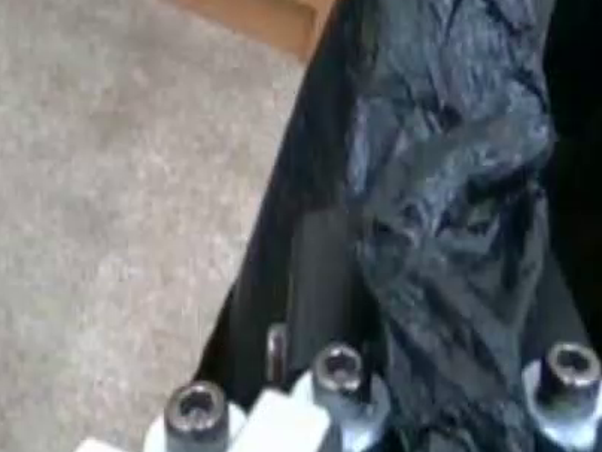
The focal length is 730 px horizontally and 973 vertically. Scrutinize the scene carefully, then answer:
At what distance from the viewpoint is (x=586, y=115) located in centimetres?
20.0

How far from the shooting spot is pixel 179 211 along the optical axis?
2.082ft

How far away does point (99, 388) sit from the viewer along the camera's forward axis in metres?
0.511

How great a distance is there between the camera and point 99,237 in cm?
59.2

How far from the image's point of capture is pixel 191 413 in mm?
89

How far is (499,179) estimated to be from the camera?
0.322 feet

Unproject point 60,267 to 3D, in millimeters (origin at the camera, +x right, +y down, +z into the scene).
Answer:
(-181, 23, 566)

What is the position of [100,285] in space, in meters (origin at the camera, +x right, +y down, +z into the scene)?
(-0.150, 0.033, 0.564)

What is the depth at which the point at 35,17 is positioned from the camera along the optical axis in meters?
0.743

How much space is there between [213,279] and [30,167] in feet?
0.559

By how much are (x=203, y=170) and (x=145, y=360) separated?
17.9cm

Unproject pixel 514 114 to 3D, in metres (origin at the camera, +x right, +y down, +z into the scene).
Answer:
(0.031, -0.012, 0.102)

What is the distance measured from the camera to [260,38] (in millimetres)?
825

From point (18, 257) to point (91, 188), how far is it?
83 millimetres

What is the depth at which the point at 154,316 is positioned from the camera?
56.0cm
